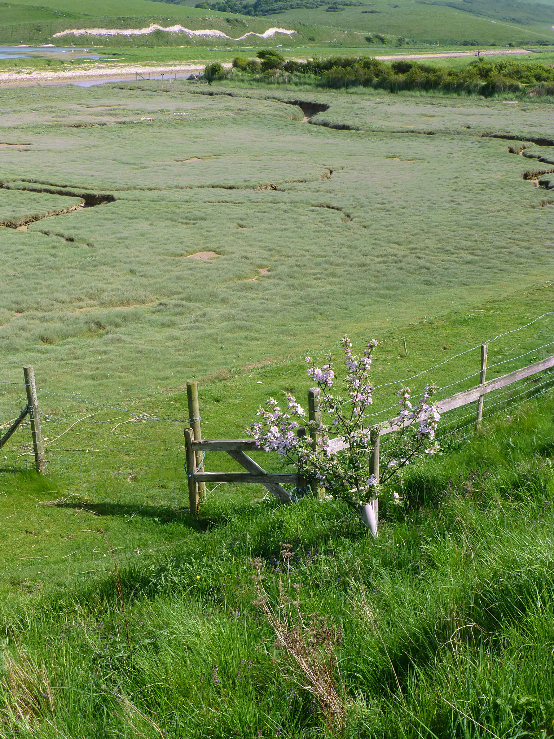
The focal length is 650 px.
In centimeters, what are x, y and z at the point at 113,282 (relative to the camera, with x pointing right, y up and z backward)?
(-546, 289, -2155)

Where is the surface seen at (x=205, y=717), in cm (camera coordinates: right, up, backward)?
(-39, -187, -346)

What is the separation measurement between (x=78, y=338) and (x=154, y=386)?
14.6 feet

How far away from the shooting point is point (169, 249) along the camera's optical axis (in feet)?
83.1

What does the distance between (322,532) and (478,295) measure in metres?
15.8

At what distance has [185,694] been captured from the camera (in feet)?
12.1

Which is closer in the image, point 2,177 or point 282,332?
point 282,332

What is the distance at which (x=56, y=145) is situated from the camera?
46.2 metres

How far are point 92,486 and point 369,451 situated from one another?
16.7 ft

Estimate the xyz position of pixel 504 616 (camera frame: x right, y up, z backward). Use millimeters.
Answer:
(1361, -1477, -3865)

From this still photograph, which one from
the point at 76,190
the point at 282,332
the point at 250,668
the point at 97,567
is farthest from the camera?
the point at 76,190

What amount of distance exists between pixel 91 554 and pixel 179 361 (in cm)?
809

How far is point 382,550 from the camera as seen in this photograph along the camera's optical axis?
5441 millimetres

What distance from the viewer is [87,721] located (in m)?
3.67

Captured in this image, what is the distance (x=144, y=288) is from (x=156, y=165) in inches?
866

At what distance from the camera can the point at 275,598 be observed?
4883mm

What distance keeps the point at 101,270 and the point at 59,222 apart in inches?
284

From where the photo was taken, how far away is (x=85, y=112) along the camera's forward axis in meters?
61.4

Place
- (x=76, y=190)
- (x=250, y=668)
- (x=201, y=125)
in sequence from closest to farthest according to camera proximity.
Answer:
(x=250, y=668), (x=76, y=190), (x=201, y=125)

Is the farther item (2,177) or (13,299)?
(2,177)

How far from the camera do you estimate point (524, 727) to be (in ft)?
9.71

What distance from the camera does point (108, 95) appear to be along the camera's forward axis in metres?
75.0

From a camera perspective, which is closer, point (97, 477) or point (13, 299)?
point (97, 477)
